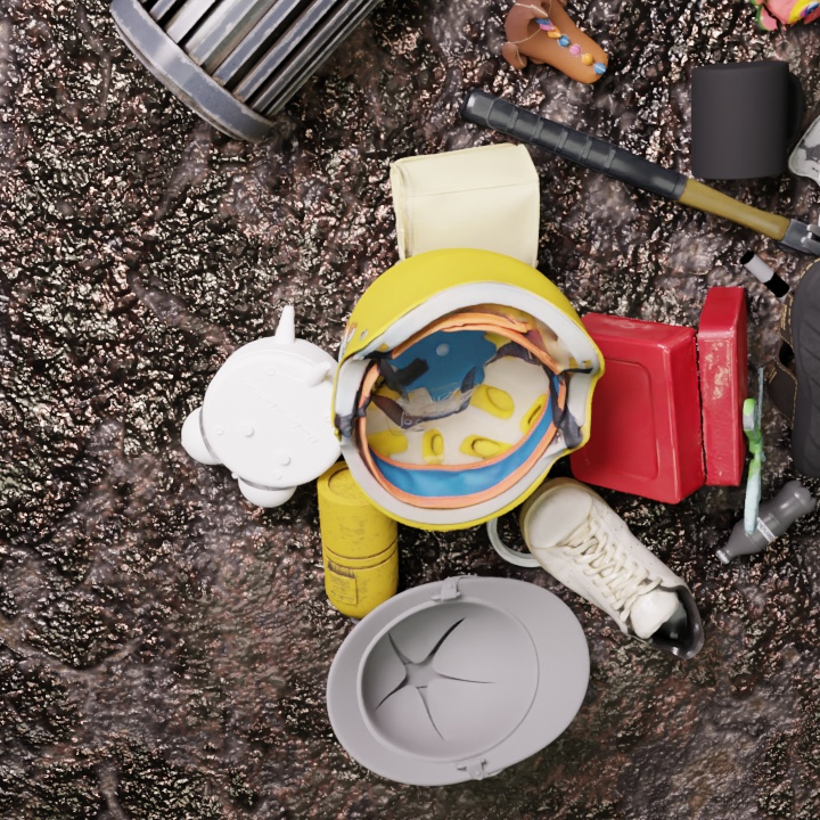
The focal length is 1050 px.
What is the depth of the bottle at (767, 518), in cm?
104.0
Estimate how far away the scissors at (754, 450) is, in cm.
95.6
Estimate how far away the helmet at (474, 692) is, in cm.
101.0
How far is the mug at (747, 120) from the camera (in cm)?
88.3
